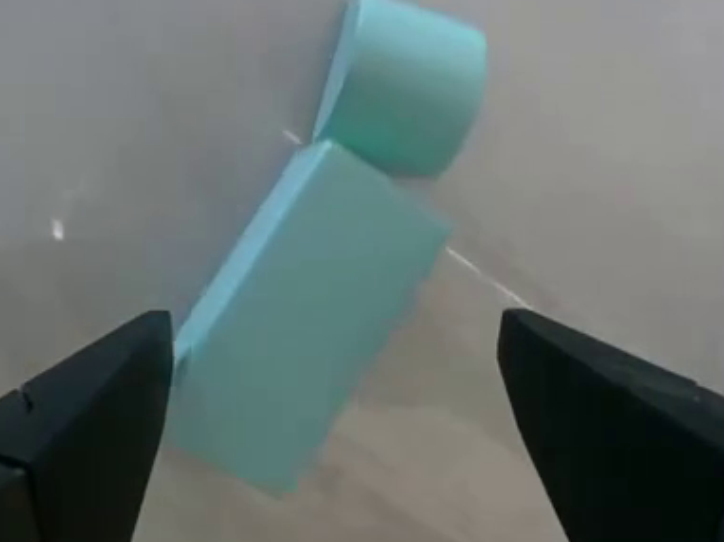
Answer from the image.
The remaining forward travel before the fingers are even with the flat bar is 1.5 centimeters.
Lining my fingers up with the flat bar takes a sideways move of 1.0 centimeters to the left.
